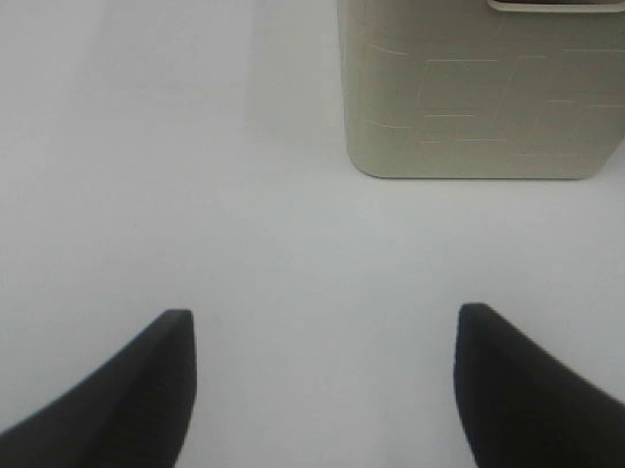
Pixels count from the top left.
Which is closer to the camera if you compare the surface at 105,434 and the surface at 82,156? Answer in a sentence.
Answer:
It's the surface at 105,434.
Which is closer to the camera if you compare the surface at 169,138 and the surface at 332,390? Answer in a sentence.
Answer:
It's the surface at 332,390.
Which is closer to the camera if you compare the surface at 152,215 and the surface at 181,357? Answer in a sentence.
Answer:
It's the surface at 181,357.
Can you measure the surface at 169,138 to the surface at 105,434? Round it. Tell me briefly.
Answer:
~44 cm
distance camera the surface at 530,190
Round it. Tell me briefly.
Answer:
Around 46 cm.
how far between the surface at 82,156 and the surface at 152,215
Round it. Answer in a sentence.
Answer:
They're about 9 cm apart.
